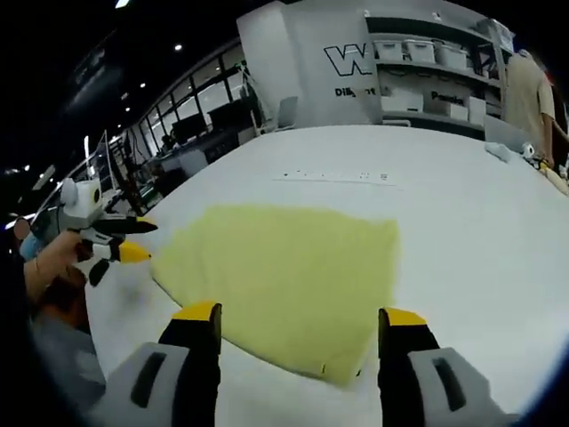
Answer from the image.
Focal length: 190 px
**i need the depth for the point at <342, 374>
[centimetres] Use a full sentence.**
The z-distance from the camera to the point at <342, 374> is 11.5 centimeters.

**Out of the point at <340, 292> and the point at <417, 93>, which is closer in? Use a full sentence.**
Looking at the point at <340, 292> and the point at <417, 93>, what sits nearer the lens is the point at <340, 292>.

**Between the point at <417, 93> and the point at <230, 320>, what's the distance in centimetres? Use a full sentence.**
Between the point at <417, 93> and the point at <230, 320>, the distance is 238.0 centimeters.

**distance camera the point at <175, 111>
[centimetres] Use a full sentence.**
Relative to the camera, the point at <175, 111> sits at a depth of 346.9 centimeters.

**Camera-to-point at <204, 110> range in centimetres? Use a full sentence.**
Relative to the camera, the point at <204, 110> sits at a depth of 325.5 centimeters.

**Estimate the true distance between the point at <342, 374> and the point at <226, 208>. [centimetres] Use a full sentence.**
The distance separating the point at <342, 374> and the point at <226, 208> is roughly 35.5 centimeters.

